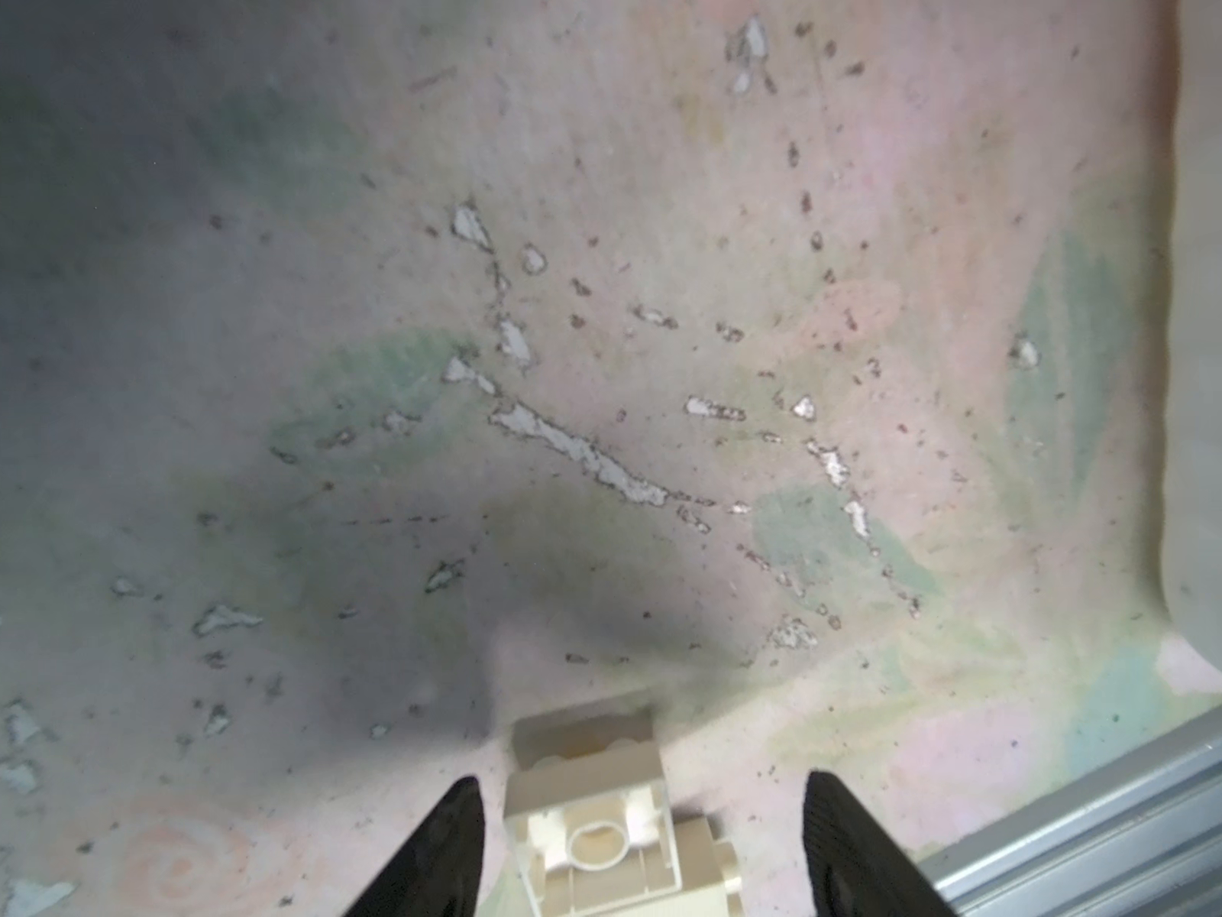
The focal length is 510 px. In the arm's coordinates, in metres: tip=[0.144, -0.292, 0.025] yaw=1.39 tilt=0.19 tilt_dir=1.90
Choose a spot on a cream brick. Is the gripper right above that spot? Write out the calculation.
Cream brick: pixel (595, 826)
Spot straight below the gripper: (627, 720)
Offset right in the image ≈ -0.007 m
Offset up in the image ≈ -0.015 m
Image right, in the arm's axes = (cos(yaw), sin(yaw)) = (cos(1.39), sin(1.39)) = (0.180, 0.984)
Image up, in the arm's axes = (-sin(yaw), cos(yaw)) = (-0.984, 0.180)
Move = offset right * image right + offset up * image up = -0.007 * (0.180, 0.984) + (-0.015) * (-0.984, 0.180) = (0.013, -0.010) m
Goal = tip + move = (0.144, -0.292) + (0.013, -0.010) = (0.157, -0.302) m
Distance to move = sqrt(0.013^2 + (-0.010)^2) = 0.016 m
Lined up (within 0.02 m)? 0.016 < 0.02, so yes
